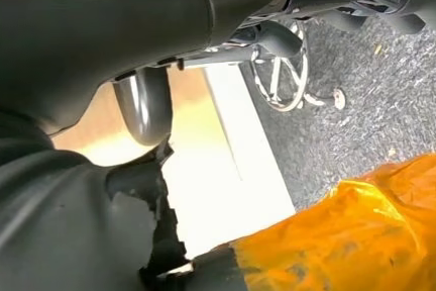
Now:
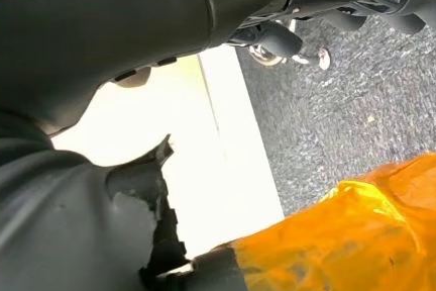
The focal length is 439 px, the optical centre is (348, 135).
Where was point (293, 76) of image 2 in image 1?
[310, 120]
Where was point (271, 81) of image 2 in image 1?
[290, 128]
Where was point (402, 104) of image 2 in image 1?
[421, 133]
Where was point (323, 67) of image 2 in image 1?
[339, 107]
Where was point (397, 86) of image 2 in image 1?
[414, 115]
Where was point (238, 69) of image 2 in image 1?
[257, 120]
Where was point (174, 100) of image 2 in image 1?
[197, 156]
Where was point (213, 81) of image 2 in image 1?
[233, 134]
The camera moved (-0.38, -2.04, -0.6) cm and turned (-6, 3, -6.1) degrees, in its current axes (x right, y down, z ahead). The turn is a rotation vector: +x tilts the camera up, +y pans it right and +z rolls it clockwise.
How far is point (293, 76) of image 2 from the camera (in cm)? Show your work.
In image 1: (310, 120)
Lens distortion: small
With the camera's turn undone = (310, 120) rotated by (6, -3, 6.1) degrees = (291, 68)
Shift in y = 68 − 76 = -8 px, too small to triangulate
Depth by eye ≈ 118.8 cm
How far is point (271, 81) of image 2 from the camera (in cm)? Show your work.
In image 1: (290, 128)
Lens distortion: small
With the camera's turn undone = (290, 128) rotated by (6, -3, 6.1) degrees = (269, 74)
Shift in y = 74 − 81 = -7 px, too small to triangulate
Depth by eye ≈ 128.0 cm
